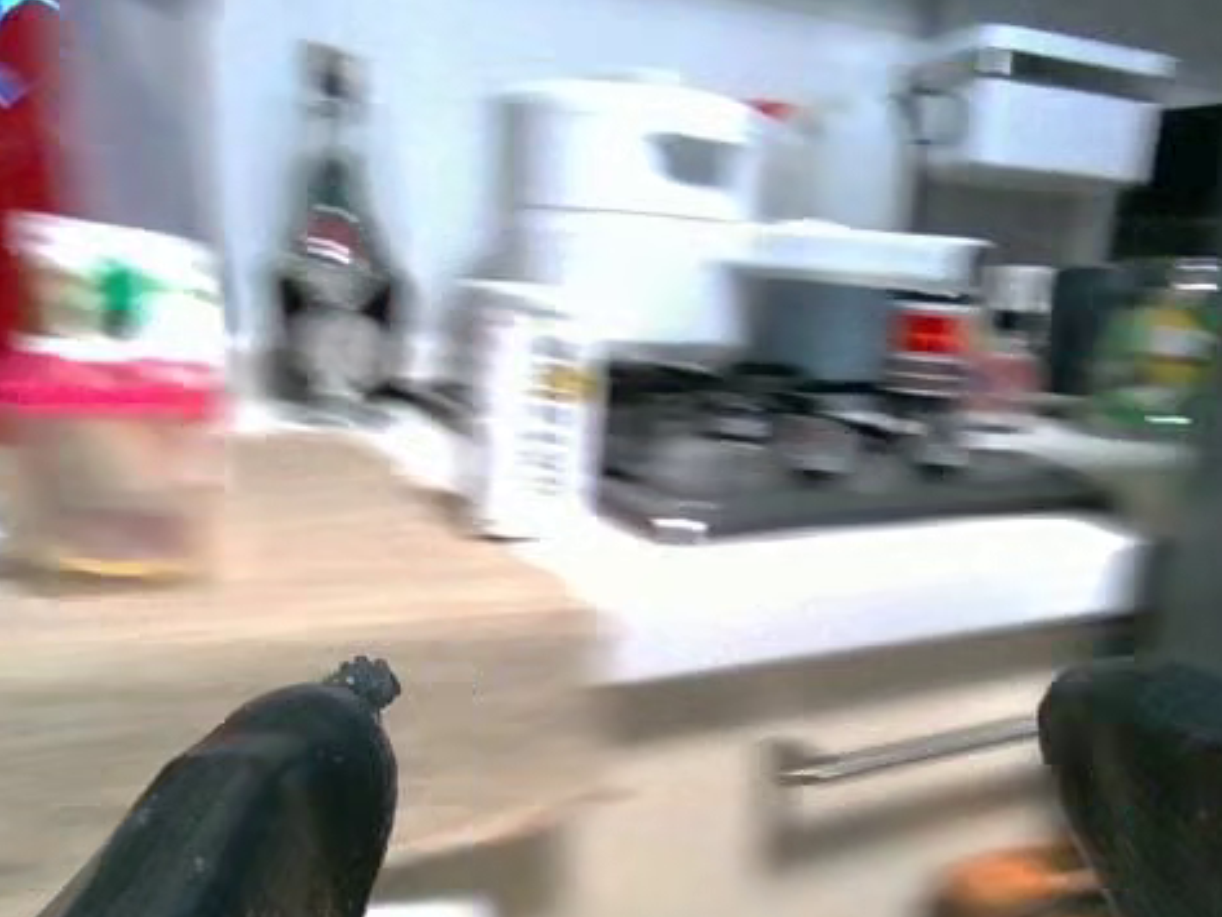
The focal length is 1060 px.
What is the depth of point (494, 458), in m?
0.422
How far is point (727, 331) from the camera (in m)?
0.744
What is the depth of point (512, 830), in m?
0.368
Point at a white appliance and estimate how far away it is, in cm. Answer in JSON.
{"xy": [1014, 107], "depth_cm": 92.9}
